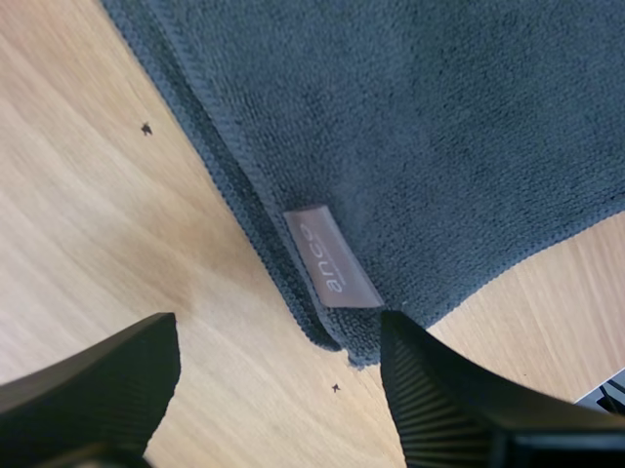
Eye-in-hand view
Prompt: need width of the small sewn label @ [332, 257]
A) 3.4 centimetres
B) 1.7 centimetres
C) 7.0 centimetres
Response: B) 1.7 centimetres

Prompt: How far does the towel @ [439, 117] lie from the point of view of this shot?
A) 63.2 centimetres
B) 13.2 centimetres
C) 138.2 centimetres
D) 28.9 centimetres
Response: B) 13.2 centimetres

Prompt: Guess how far the small sewn label @ [332, 257] is from the lens.
A) 20.1 centimetres
B) 12.9 centimetres
Response: B) 12.9 centimetres

Prompt: Say how far the small sewn label @ [332, 257] is from the towel @ [439, 117].
A) 9.1 centimetres
B) 13.6 centimetres
C) 6.2 centimetres
D) 20.1 centimetres
Response: C) 6.2 centimetres

